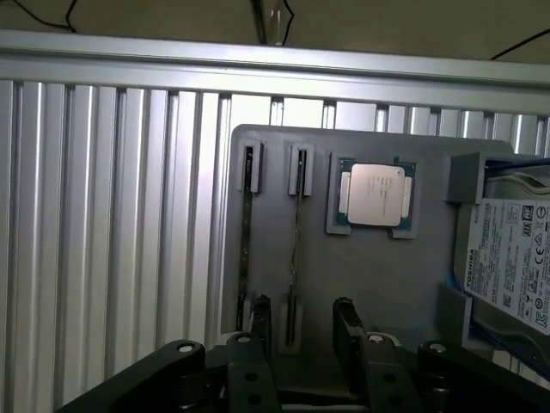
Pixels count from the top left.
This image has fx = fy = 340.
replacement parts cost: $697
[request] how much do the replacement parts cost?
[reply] $697
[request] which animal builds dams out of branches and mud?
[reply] a beaver
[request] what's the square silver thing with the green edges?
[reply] a computer processor
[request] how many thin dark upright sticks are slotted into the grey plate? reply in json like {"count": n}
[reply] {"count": 2}
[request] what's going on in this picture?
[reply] a black gripper is reaching over a grey plate holding computer parts, set on a ribbed metal surface.
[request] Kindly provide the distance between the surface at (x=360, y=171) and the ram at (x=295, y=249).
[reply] Approximately 7.2 centimetres
